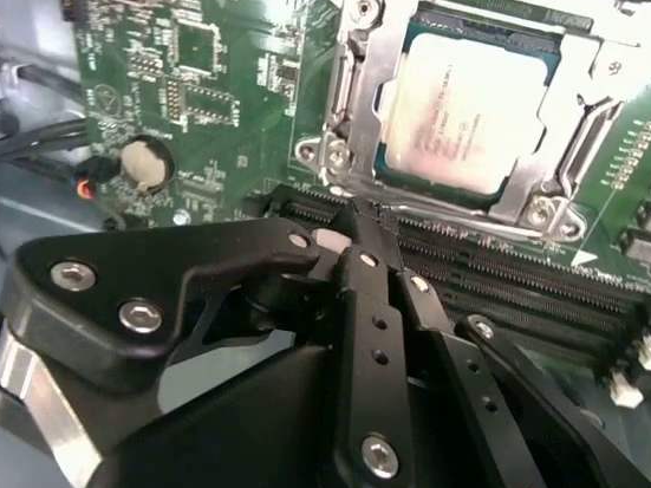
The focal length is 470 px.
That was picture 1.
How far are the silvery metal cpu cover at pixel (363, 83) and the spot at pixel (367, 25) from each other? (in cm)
1.6 centimetres.
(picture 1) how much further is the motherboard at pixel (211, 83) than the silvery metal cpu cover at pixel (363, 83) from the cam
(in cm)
2.3 centimetres.
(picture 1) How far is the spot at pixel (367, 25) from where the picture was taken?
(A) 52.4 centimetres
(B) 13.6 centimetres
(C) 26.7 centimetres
B
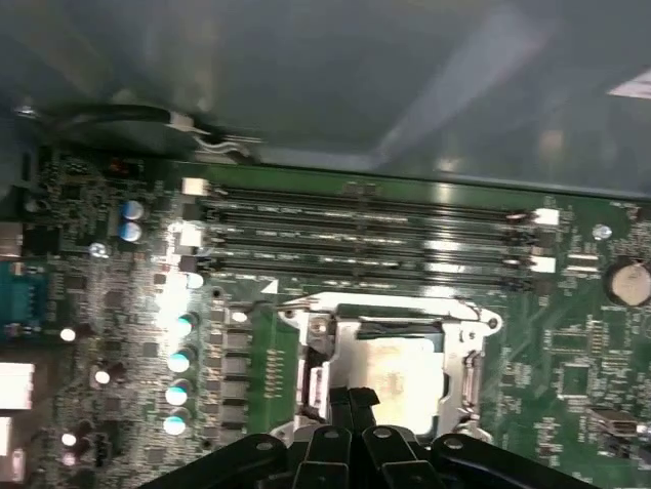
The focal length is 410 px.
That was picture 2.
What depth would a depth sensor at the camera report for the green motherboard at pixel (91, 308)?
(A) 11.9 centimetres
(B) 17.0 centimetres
B
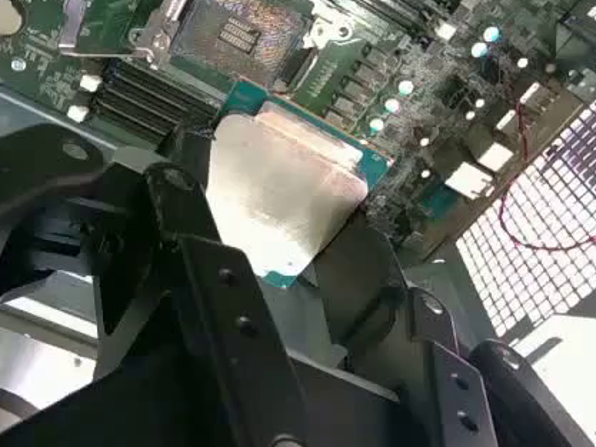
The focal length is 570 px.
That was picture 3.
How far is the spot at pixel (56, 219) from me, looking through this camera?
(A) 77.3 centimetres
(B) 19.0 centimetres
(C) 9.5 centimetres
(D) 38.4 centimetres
C
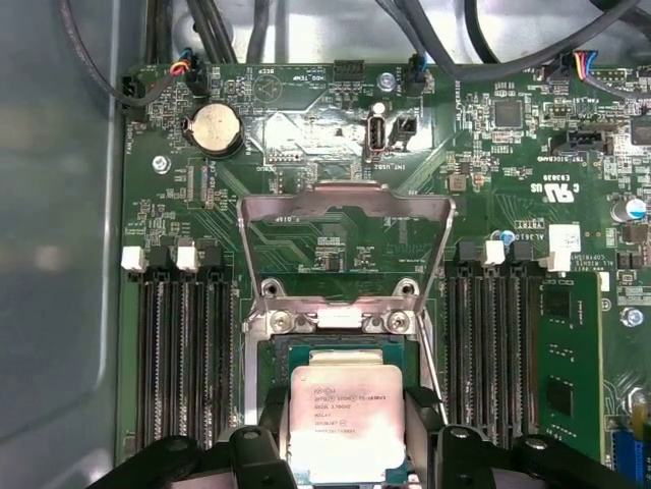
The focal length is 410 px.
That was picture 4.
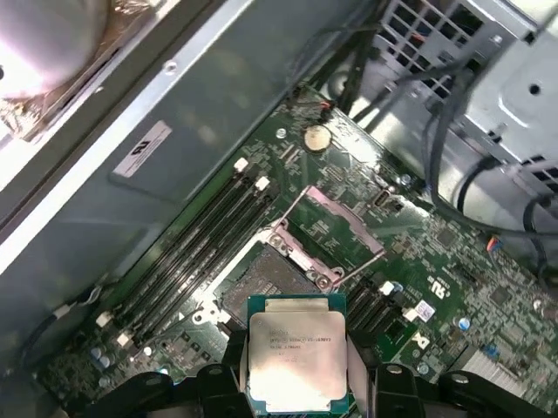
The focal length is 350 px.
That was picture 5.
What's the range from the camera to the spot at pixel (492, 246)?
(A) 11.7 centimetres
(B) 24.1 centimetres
B
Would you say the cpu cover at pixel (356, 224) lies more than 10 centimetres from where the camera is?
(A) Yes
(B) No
A
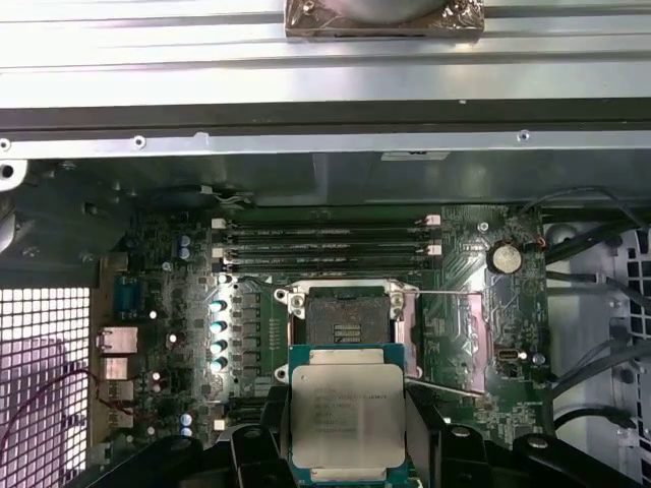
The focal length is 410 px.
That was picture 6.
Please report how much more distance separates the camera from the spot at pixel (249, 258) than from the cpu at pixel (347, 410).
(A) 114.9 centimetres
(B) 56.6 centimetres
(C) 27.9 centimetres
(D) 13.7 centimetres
D
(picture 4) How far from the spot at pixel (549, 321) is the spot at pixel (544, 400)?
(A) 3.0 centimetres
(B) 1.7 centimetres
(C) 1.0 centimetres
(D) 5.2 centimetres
A
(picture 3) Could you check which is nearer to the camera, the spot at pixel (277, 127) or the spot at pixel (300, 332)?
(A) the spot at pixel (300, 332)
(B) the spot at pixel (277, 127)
B
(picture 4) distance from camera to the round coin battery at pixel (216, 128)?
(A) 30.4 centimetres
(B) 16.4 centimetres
B
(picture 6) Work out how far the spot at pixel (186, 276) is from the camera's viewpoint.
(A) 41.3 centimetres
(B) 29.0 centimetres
B
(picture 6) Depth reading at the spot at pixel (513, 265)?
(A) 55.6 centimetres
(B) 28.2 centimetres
B
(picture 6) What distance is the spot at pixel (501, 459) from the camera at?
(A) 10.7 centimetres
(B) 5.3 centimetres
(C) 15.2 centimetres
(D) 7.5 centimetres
A
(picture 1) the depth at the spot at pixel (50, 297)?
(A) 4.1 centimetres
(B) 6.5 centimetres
B
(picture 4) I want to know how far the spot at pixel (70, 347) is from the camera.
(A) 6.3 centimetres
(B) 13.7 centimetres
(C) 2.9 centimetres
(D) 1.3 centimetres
B
